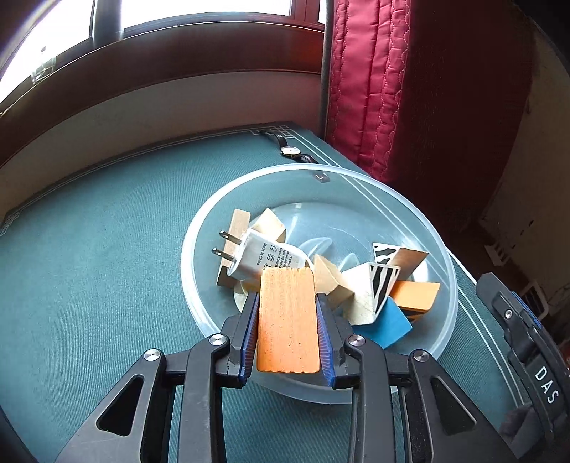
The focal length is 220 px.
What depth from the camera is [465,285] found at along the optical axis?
18.0 centimetres

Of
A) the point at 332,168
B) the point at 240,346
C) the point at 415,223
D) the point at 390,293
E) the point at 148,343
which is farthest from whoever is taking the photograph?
the point at 332,168

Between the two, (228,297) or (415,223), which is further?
(415,223)

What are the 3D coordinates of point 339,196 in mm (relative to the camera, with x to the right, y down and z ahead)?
(61, -51, 237)

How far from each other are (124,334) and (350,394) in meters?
0.159

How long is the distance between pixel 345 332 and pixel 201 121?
0.432 m

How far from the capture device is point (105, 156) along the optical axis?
0.981 feet

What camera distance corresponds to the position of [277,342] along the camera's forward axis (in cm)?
9.5

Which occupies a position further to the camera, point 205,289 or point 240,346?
point 205,289

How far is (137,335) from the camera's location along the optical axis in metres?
0.125

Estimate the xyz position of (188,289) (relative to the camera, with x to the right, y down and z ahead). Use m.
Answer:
(-0.059, 0.030, 0.123)

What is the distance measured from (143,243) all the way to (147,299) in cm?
6.5

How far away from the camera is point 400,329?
0.124 metres

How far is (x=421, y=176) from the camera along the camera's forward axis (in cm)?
31.5

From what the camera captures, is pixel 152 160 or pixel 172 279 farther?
pixel 152 160

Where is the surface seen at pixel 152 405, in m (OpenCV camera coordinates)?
(-0.040, 0.050, 0.043)

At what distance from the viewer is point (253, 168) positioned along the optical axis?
286 millimetres

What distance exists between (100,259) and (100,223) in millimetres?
63

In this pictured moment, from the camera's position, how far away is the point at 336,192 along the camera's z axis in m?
0.236

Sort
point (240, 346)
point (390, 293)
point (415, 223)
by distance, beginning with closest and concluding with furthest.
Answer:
point (240, 346)
point (390, 293)
point (415, 223)

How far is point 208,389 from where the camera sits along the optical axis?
0.052m

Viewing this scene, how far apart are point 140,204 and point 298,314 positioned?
9.02 inches

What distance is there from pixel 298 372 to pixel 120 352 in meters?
0.131
